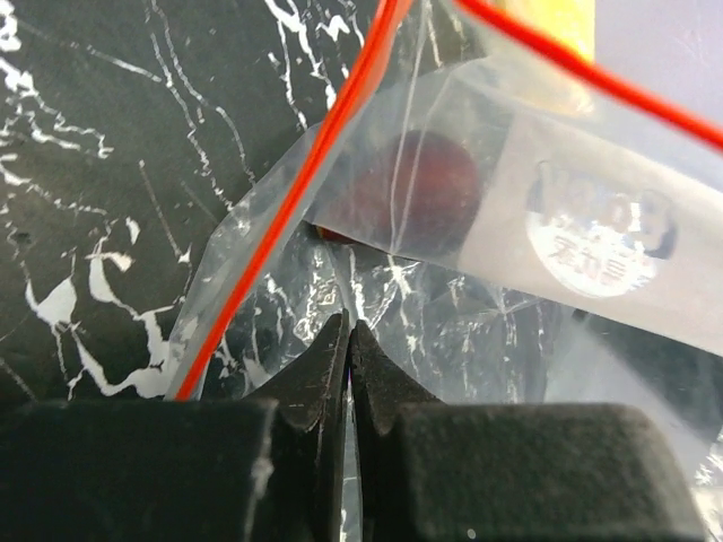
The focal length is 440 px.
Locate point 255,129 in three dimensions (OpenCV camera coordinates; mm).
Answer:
(-32, -47, 145)

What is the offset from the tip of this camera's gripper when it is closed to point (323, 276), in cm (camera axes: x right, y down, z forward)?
(-1.0, -1.8, 2.3)

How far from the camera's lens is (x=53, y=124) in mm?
95

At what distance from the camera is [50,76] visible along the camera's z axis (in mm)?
94

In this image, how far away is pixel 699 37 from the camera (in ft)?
1.526

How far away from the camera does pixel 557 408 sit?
34 mm

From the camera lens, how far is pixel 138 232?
0.110 m

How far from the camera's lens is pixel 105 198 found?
0.340 feet

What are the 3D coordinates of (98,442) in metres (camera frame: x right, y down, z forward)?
(-0.019, 0.012, 0.032)

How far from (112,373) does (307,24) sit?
0.464ft

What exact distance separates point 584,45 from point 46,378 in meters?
0.368

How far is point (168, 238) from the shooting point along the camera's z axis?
0.117 meters

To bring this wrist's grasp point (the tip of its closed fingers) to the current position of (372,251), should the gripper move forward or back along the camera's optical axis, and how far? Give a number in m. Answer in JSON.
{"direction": "forward", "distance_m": 0.052}

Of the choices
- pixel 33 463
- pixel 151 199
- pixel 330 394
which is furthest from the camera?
pixel 151 199

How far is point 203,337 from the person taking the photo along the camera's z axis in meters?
0.125

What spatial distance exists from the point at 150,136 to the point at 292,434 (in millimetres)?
100

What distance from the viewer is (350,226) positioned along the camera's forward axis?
167 mm

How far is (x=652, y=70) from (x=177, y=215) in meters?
0.576

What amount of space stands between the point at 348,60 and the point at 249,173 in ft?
0.275

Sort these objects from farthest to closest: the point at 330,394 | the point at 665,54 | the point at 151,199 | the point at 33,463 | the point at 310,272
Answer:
the point at 665,54, the point at 310,272, the point at 151,199, the point at 330,394, the point at 33,463

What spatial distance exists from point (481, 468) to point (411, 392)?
2.16 inches

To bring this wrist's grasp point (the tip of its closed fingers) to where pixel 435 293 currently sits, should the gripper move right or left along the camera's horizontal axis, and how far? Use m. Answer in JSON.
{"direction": "right", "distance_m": 0.048}

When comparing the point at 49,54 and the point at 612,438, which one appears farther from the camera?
the point at 49,54

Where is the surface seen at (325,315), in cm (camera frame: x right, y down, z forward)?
(-1.1, 1.6, 17.3)

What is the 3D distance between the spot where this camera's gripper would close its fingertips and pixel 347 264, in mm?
43

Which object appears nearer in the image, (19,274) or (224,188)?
(19,274)

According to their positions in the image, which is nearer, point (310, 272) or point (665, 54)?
point (310, 272)
